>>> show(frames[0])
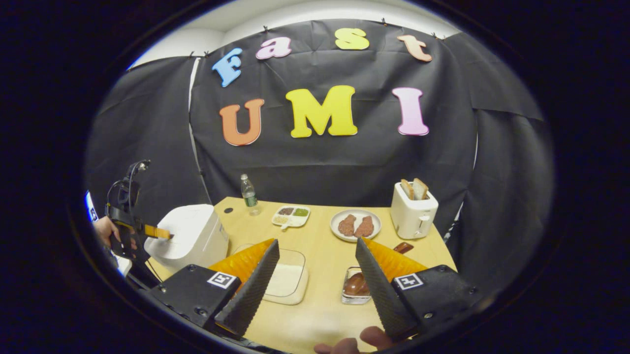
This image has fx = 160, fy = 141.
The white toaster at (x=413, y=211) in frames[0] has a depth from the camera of 41.4 cm.
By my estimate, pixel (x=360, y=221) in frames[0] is 60.8 cm from the camera.
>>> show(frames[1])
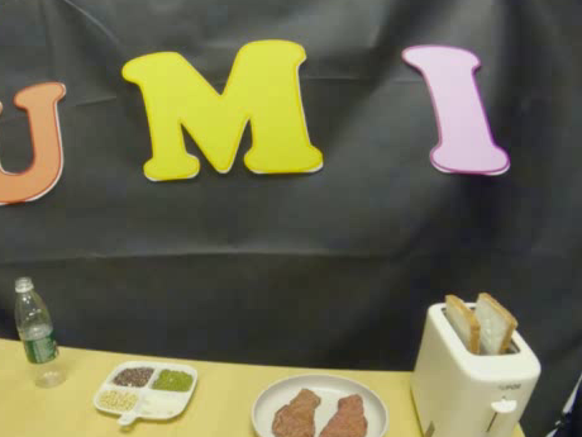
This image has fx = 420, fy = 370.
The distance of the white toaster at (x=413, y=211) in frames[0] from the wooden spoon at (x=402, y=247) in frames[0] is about 21.1 cm.
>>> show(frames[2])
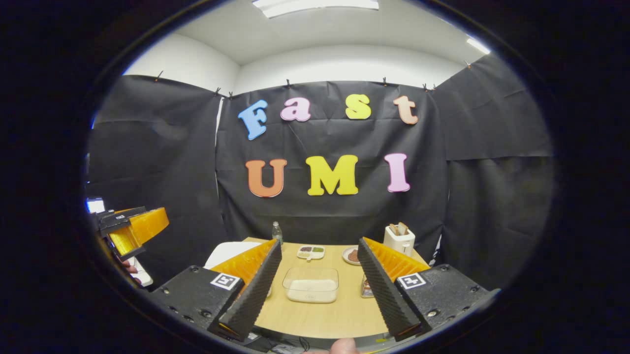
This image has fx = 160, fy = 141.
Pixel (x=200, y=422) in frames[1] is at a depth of 50.6 cm.
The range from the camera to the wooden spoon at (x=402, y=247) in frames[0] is 25.3 cm.
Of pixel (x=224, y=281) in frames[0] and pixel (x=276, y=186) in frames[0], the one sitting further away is pixel (x=276, y=186) in frames[0].
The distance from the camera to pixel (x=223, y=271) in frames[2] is 7.6 cm.
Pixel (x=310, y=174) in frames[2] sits 112.1 cm from the camera.
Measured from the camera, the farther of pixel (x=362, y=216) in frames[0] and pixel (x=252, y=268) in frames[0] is pixel (x=362, y=216) in frames[0].
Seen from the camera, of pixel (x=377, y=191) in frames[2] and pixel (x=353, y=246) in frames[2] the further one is pixel (x=377, y=191) in frames[2].
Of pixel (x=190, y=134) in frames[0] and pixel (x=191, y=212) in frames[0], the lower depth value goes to pixel (x=191, y=212) in frames[0].
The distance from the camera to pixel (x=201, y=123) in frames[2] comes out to 96.8 cm.
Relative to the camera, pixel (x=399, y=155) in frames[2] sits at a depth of 103.8 cm.
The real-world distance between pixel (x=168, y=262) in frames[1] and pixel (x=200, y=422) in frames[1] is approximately 39.4 cm.
